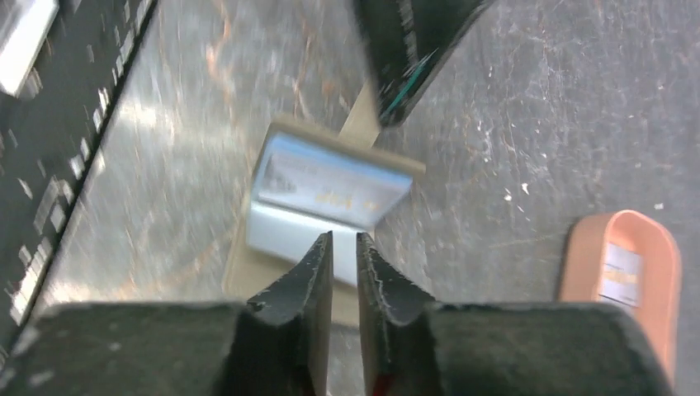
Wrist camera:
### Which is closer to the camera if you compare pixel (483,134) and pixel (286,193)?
pixel (286,193)

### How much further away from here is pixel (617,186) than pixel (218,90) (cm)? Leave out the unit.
13.3

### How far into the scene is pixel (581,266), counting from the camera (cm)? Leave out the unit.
33.0

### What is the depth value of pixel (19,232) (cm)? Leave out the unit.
21.3

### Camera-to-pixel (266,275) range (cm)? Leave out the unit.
25.8

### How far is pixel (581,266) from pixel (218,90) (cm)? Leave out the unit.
35.2

